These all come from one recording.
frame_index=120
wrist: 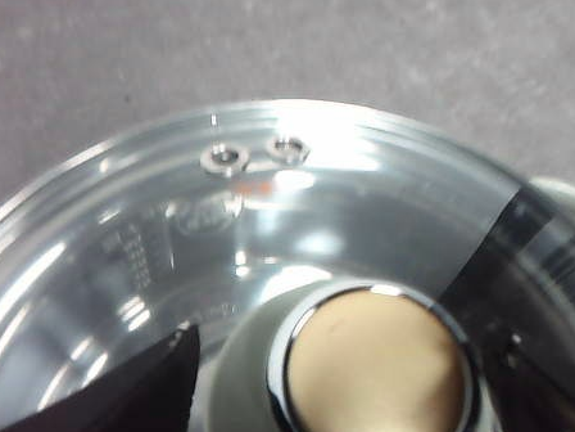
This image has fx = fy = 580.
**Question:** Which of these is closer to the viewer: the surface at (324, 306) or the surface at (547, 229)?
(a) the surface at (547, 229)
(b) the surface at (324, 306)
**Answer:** (b)

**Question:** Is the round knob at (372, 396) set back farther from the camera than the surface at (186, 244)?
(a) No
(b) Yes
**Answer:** (a)

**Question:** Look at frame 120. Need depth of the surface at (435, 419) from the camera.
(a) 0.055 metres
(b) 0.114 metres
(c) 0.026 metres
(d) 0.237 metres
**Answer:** (b)

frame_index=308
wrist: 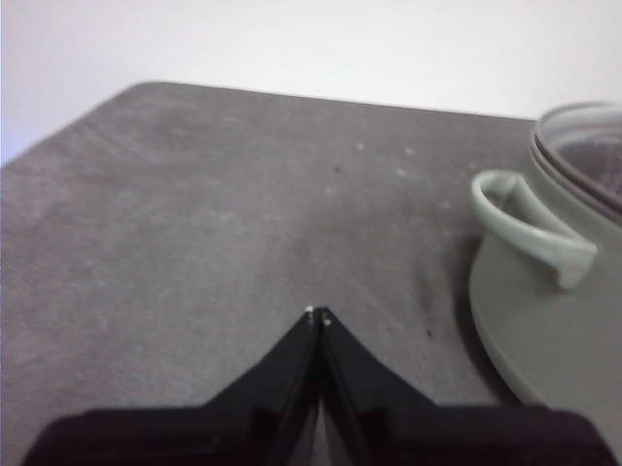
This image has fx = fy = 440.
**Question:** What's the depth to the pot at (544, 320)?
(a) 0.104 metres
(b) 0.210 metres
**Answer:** (b)

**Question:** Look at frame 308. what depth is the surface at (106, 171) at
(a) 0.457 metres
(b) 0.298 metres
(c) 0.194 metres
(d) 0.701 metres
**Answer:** (a)

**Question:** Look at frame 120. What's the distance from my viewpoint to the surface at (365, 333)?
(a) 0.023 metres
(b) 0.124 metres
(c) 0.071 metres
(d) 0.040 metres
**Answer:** (b)

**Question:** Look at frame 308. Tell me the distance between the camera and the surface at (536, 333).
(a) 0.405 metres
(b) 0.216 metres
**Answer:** (b)

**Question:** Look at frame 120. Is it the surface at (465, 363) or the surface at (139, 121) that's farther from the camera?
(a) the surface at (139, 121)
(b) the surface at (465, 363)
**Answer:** (a)

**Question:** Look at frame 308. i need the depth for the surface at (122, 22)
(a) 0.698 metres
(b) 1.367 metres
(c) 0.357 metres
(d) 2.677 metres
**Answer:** (a)

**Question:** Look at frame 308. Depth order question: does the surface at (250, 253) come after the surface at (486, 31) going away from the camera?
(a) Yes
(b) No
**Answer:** (b)

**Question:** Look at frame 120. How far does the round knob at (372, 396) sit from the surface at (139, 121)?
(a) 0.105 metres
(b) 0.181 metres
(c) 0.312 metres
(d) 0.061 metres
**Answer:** (c)

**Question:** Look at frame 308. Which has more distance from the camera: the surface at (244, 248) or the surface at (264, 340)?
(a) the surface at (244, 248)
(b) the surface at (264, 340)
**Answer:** (a)

